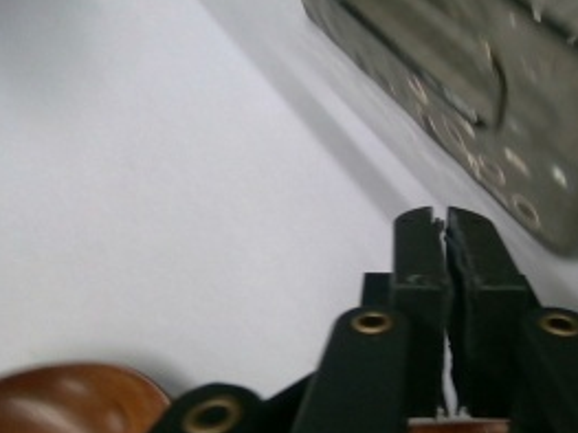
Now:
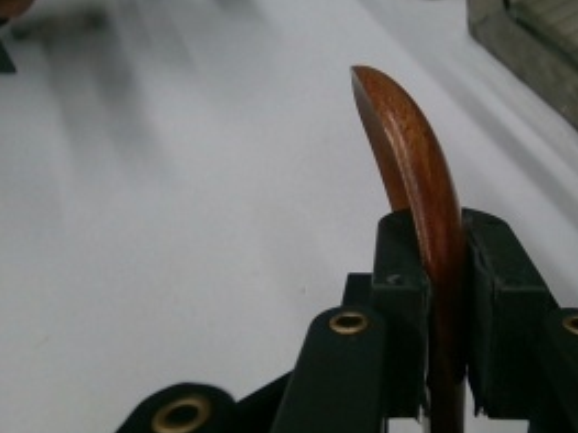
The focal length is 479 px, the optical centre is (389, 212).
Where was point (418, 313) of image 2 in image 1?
on the gripper
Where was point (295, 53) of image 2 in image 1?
[102, 53]
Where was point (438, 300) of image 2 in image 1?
on the gripper
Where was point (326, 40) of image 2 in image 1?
[140, 34]
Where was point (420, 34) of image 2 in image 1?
[253, 20]
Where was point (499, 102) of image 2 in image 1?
[341, 102]
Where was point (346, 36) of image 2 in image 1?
[165, 27]
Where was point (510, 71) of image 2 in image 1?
[355, 62]
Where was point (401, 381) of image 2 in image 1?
on the gripper
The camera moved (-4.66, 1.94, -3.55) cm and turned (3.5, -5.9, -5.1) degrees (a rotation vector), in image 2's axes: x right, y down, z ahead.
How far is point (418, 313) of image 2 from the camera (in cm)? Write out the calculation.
In image 1: it moves with the camera, so can't triangulate
Depth by eye ≈ 7.4 cm
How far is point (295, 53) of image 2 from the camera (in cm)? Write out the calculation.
In image 1: (102, 53)
Lens distortion: small
Without the rotation = (102, 53) rotated by (-3.5, 5.9, 5.1) degrees = (183, 71)
Disparity in x = 183 − 295 = -112 px
Pixels from centre = 183 − 389 = -206 px
Depth = (focal length × move right − pixels from centre × move ahead) ÷ disparity = (479 × (-4.66) − (-206) × (-3.55)) ÷ (-112) = (-2232.14 − 731.3) ÷ (-112) = -2963.44 ÷ (-112) = 26.5 cm
